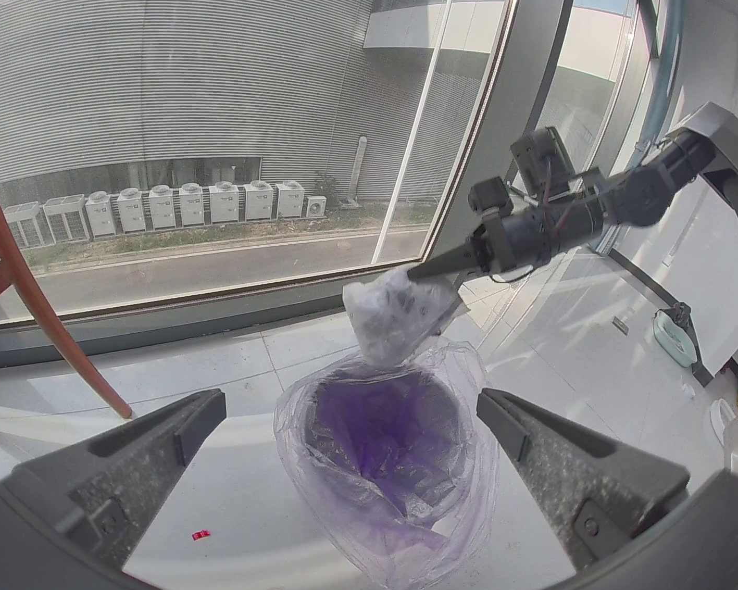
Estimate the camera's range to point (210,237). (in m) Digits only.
0.509
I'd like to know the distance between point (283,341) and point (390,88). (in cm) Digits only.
64.1
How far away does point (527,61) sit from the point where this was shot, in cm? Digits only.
49.6
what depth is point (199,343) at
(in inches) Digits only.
21.5
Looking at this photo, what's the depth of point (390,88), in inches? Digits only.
19.5
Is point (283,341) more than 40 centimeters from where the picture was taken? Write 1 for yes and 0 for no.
1
